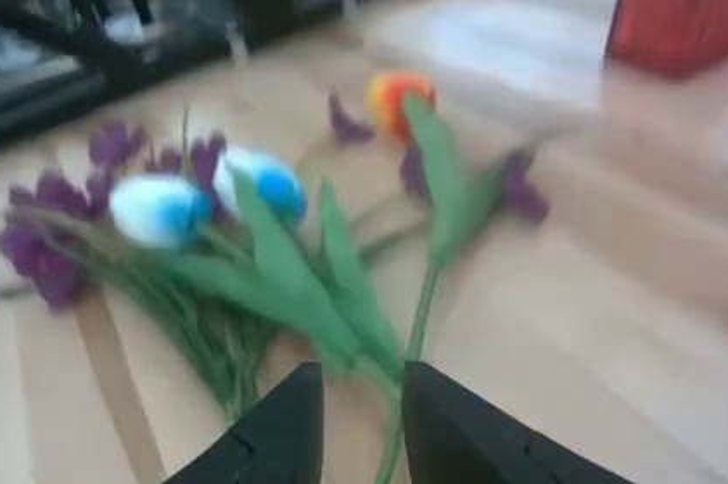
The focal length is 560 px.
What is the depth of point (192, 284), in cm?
23.1
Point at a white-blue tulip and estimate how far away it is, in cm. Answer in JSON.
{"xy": [159, 206], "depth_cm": 24.2}
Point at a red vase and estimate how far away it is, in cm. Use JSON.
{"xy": [685, 12], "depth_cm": 27.9}
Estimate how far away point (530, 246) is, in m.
0.228
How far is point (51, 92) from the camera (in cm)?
44.9
